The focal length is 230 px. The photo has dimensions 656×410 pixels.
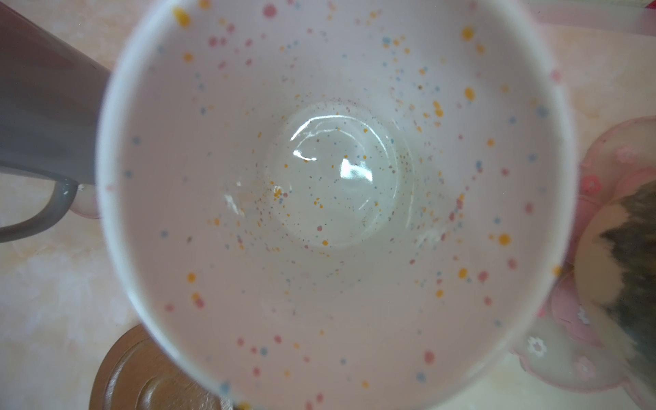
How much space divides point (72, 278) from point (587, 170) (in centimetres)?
37.5

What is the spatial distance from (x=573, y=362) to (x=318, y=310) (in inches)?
6.00

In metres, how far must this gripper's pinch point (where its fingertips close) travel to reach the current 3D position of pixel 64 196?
0.192

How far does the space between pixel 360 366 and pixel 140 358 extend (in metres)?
0.182

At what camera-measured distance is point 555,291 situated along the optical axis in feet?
0.430

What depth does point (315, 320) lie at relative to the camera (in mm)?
76

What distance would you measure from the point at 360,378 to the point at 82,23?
1.180 ft

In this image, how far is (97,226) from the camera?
0.623 feet

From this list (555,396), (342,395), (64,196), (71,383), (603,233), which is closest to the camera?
(342,395)

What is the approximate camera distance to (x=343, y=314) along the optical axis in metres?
0.079

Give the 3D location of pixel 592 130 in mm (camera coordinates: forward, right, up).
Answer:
(139, 159, 37)

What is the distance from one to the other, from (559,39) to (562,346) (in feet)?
0.577

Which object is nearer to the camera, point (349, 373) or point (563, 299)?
point (349, 373)

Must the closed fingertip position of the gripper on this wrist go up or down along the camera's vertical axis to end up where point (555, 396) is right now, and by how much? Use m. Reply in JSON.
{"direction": "down", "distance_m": 0.053}

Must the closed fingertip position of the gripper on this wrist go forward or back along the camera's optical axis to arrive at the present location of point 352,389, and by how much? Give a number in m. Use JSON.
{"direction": "back", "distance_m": 0.036}

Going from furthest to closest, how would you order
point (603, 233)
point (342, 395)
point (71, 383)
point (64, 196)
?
point (71, 383) → point (64, 196) → point (603, 233) → point (342, 395)

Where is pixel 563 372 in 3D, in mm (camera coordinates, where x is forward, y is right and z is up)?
(126, 128, -91)

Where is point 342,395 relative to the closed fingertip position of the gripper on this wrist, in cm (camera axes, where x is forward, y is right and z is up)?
(-3.8, 0.4, 0.5)

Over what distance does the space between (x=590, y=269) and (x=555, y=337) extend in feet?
0.177

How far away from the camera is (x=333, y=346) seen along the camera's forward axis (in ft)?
0.221

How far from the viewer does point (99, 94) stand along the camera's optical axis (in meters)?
0.139

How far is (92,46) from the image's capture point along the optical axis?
21.7cm

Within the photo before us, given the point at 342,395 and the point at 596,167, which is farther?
the point at 596,167

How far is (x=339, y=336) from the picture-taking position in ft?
0.232

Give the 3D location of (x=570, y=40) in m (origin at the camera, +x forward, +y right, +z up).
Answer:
(0.148, 0.154, 0.093)

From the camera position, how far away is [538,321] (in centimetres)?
13.1

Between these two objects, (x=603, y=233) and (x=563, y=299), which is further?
(x=563, y=299)
